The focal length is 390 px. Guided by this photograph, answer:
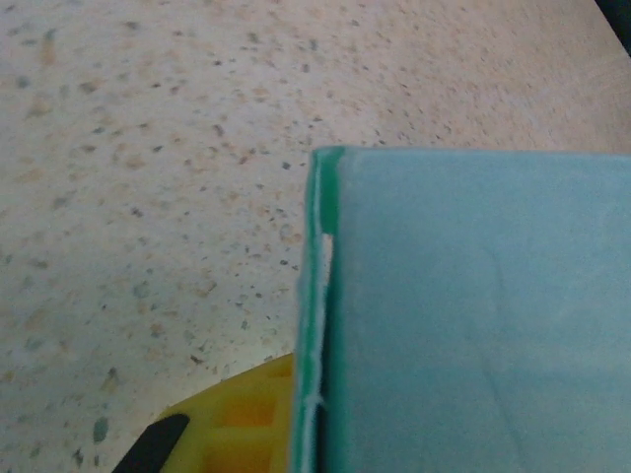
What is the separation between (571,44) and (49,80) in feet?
1.301

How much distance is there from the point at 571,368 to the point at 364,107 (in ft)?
0.418

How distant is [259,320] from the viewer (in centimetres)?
11.9

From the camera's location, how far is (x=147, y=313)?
0.100m

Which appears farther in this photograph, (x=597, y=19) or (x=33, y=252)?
(x=597, y=19)

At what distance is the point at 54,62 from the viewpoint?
94 millimetres

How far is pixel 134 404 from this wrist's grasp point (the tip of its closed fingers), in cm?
4.7

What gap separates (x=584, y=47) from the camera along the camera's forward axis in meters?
0.352

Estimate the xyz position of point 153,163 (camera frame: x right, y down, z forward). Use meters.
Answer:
(-0.045, -0.020, 0.106)

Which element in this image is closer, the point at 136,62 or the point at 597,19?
the point at 136,62

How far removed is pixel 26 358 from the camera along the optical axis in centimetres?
8.4

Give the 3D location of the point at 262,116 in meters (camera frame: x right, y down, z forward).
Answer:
(-0.018, -0.040, 0.129)

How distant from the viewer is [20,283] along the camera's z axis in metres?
0.085

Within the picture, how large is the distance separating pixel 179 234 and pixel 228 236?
0.57 inches

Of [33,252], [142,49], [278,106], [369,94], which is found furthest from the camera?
[369,94]

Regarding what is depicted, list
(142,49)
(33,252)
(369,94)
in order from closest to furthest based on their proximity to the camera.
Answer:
(33,252) → (142,49) → (369,94)

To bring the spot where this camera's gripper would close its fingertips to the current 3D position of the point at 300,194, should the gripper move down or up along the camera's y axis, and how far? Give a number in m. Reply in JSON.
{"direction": "up", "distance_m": 0.049}

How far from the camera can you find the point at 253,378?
76 millimetres

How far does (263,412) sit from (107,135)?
0.261ft

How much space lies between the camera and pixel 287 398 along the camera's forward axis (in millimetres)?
69

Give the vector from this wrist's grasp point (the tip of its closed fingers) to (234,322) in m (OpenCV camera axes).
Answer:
(-0.025, -0.008, 0.021)

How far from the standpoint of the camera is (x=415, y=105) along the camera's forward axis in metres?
0.182

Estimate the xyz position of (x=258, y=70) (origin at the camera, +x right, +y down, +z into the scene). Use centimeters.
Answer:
(-1.9, -5.7, 13.1)

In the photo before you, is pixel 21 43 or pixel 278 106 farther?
pixel 278 106

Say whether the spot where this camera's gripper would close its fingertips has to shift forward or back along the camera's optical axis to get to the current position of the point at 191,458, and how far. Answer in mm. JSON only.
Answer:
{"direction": "back", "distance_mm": 41}

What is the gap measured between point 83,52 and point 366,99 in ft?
0.340
